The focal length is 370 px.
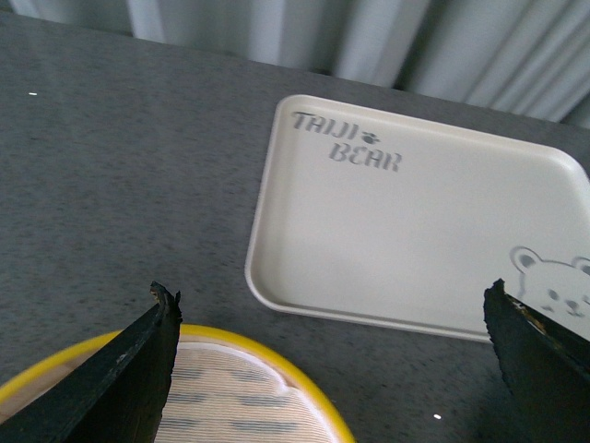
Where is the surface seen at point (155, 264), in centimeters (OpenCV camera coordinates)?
(-11.1, 2.9, 29.3)

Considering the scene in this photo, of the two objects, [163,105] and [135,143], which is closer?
[135,143]

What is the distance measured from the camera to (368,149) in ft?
1.424

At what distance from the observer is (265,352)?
0.698 feet

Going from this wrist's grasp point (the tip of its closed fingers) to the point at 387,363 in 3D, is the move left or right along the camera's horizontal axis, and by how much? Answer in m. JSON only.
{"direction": "right", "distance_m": 0.062}

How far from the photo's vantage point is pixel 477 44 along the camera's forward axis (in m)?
0.424

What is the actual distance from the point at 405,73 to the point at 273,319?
1.289 ft

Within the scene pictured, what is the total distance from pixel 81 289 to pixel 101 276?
16mm

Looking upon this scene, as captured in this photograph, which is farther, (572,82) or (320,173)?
(572,82)

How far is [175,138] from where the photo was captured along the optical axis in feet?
1.252

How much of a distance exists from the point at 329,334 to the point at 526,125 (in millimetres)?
440

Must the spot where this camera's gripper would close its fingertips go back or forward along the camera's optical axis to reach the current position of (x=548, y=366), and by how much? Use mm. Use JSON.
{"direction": "back", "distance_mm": 25}

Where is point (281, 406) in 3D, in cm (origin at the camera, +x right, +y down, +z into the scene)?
(-0.8, 10.5, 21.5)

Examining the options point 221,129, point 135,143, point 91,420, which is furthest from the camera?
point 221,129

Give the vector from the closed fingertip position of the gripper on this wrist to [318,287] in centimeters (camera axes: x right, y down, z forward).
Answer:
(1.1, 2.8, 20.4)

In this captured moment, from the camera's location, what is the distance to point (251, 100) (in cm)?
44.0

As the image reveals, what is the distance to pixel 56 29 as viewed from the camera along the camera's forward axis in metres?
0.451

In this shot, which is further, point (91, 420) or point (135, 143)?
point (135, 143)

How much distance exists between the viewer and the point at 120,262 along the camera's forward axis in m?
0.290

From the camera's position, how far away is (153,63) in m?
0.448

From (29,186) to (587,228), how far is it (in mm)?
581

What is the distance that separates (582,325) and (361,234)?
223 millimetres

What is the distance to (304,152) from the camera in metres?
0.411

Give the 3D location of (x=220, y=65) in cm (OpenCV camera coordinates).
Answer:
(-9.5, -20.7, 46.9)

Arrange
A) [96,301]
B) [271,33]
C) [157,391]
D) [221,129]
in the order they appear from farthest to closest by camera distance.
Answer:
[271,33], [221,129], [96,301], [157,391]

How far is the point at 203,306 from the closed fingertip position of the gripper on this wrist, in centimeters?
19.6

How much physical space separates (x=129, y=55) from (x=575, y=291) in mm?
563
